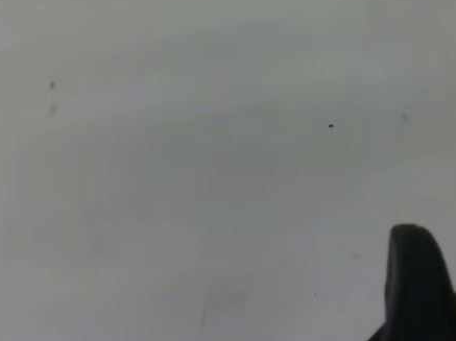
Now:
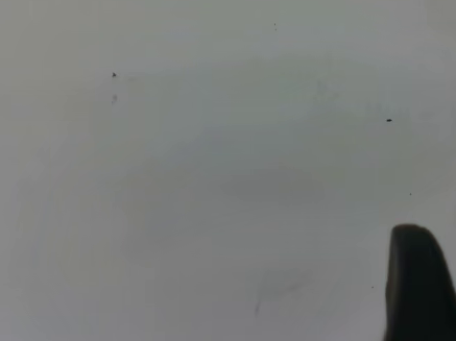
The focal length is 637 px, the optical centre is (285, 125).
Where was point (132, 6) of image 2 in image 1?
[70, 11]
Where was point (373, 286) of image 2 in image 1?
[316, 291]
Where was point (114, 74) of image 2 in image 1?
[50, 84]
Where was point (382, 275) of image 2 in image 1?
[325, 280]
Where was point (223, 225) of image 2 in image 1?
[168, 236]
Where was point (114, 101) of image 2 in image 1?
[54, 111]
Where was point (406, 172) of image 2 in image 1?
[348, 177]
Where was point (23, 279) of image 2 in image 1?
out of view
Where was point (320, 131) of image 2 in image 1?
[264, 138]
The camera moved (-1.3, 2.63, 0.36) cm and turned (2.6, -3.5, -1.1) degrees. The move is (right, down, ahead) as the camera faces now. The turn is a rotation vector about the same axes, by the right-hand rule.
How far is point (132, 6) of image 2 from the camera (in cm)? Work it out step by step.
Match in image 1: (70, 11)
Lens distortion: small
Corrected for the turn = (70, 11) rotated by (-2.6, 3.5, 1.1) degrees = (116, 39)
Shift in y = 39 - 6 = 33 px
Pixels from centre = 39 - 125 = -86 px
Depth = (focal length × move down - pixels from centre × move ahead) / shift = (637 × 2.63 - (-86) × 0.36) / 33 = (1675.31 - (-30.96)) / 33 = 1706.27 / 33 = 51.7 cm
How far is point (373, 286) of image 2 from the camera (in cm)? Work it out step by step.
Match in image 1: (316, 291)
Lens distortion: small
Corrected for the turn = (316, 291) rotated by (-2.6, 3.5, 1.1) degrees = (352, 324)
Shift in y = 324 - 286 = 38 px
Pixels from centre = 324 - 125 = 199 px
Depth = (focal length × move down - pixels from centre × move ahead) / shift = (637 × 2.63 - 199 × 0.36) / 38 = (1675.31 - 71.64) / 38 = 1603.67 / 38 = 42.2 cm
